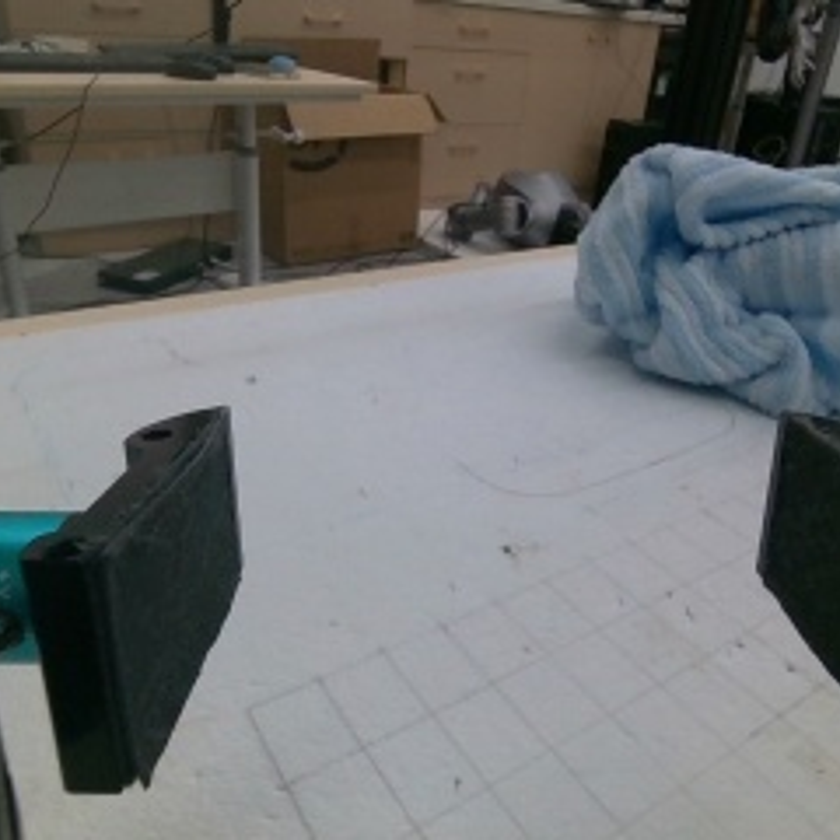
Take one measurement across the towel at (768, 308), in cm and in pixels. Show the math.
Actual size: about 10.9 cm
Edges: (757, 406), (784, 170)
Size in the image = sqrt((784 - 757)^2 + (406 - 170)^2) = 238 px
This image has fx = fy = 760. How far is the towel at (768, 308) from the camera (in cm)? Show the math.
Depth = focal length * actual size / size in the image = 760 * 10.9 / 238 = 34.8 cm
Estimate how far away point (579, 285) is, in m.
0.40
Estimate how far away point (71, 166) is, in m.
1.71
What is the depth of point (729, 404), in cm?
36.0
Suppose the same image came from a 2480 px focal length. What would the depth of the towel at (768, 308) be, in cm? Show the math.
Depth = focal length * actual size / size in the image = 2480 * 10.9 / 238 = 113.6 cm
